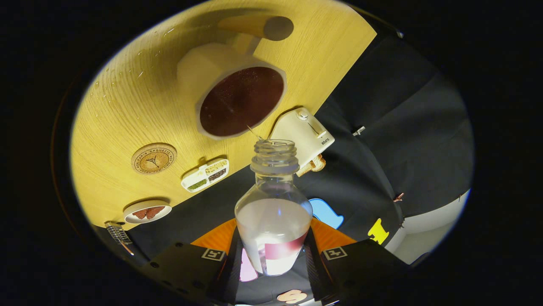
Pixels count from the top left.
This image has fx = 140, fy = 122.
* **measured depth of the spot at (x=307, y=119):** 39.6 cm
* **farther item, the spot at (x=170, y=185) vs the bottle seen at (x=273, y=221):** The spot at (x=170, y=185)
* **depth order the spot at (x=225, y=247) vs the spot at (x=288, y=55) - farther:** The spot at (x=288, y=55)
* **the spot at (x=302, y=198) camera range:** 10.1 cm
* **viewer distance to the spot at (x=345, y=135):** 93.0 cm
